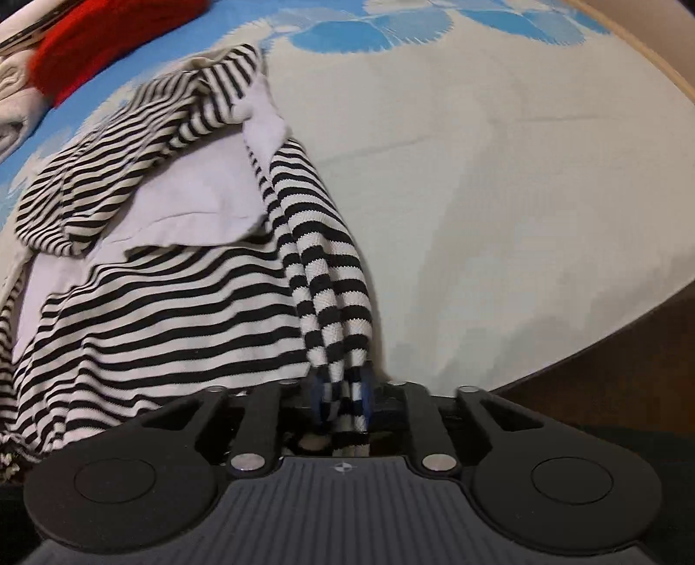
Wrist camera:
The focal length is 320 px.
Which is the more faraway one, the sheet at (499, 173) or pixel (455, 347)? sheet at (499, 173)
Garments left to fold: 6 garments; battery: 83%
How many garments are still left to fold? There are 6 garments left to fold.
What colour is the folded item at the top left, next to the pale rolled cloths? The folded item at the top left is red.
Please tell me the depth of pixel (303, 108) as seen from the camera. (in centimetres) 29
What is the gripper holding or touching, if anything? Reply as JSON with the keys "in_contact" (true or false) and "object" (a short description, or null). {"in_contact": true, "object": "black and white striped fabric"}
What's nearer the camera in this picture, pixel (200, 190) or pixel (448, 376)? pixel (448, 376)
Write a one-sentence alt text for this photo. A black gripper reaches over a table covered with a pale cloth, where a striped garment is partly folded.
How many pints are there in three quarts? Six pints
